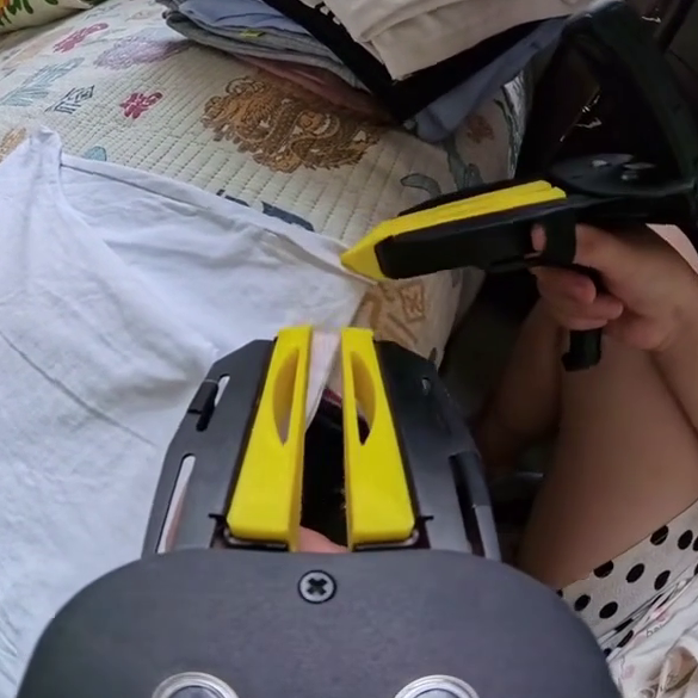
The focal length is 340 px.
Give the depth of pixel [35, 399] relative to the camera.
23.9 cm

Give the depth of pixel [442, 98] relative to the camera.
40.0 cm

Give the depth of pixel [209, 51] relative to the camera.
52.1 cm

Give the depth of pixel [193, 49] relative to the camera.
52.4 cm

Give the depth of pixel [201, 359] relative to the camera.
28.5 cm

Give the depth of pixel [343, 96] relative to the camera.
46.3 cm

